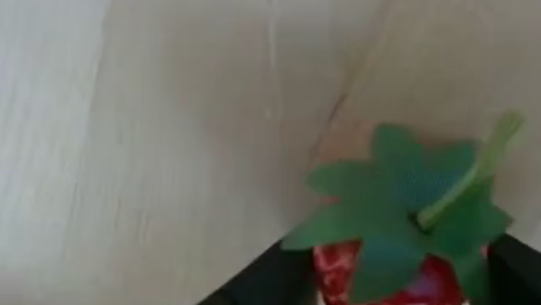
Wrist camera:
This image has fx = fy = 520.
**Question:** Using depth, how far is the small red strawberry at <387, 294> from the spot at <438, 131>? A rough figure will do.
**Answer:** 0.03 m.

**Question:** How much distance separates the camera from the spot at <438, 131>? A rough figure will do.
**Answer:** 0.09 m.

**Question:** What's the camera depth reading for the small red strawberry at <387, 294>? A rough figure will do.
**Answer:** 0.08 m.

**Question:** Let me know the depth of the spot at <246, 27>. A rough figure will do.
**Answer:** 0.09 m.

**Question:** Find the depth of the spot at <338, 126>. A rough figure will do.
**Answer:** 0.10 m.

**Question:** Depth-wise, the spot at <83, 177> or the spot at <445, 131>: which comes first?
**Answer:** The spot at <445, 131>.

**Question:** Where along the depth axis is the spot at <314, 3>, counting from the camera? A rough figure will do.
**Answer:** 0.09 m.

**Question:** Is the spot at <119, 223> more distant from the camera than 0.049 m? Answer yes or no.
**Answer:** Yes.

